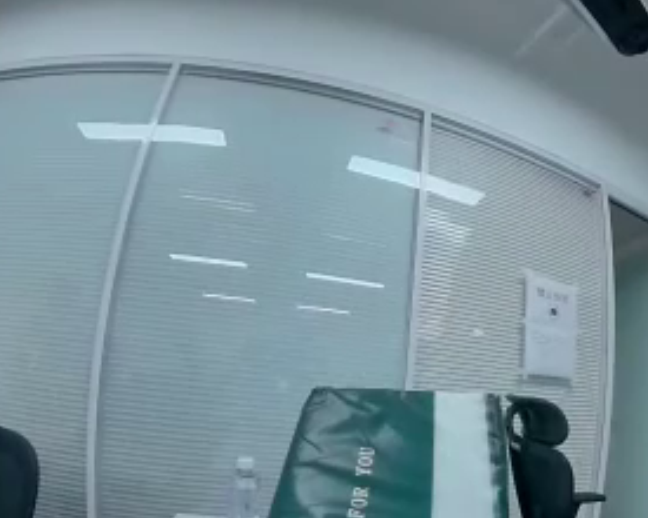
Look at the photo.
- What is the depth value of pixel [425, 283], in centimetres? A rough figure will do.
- 135 cm.
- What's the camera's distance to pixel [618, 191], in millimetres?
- Maybe 1733 mm.
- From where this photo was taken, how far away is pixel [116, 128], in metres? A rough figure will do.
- Pixel [116, 128] sits about 1.41 m away.
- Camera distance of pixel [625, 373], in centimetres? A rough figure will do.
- Approximately 171 cm.
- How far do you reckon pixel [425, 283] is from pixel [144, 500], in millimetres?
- Roughly 1291 mm.
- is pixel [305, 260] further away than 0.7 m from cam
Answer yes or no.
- Yes
